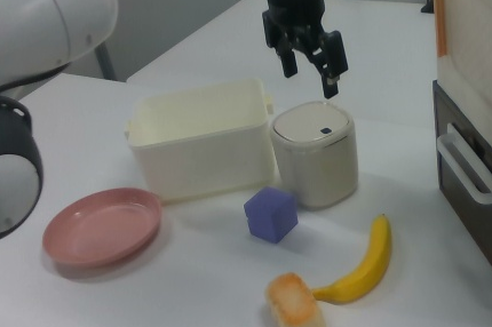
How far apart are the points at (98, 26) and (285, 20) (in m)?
0.316
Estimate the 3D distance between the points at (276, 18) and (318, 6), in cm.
5.8
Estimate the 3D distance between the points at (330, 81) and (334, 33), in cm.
7.2
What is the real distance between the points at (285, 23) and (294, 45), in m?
0.059
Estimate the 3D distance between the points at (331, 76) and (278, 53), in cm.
11.8
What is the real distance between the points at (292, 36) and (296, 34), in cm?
1.3
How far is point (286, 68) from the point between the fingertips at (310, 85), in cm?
4.7
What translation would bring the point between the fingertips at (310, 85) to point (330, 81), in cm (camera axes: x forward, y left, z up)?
-5.8, -2.8, -0.1
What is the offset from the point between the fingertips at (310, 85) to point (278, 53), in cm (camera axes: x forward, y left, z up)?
-0.1, 4.6, 4.6
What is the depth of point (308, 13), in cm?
89.8
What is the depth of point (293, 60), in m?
1.021
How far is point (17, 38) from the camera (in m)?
0.569
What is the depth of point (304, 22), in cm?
90.3
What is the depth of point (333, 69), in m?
0.916
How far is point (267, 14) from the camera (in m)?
0.975
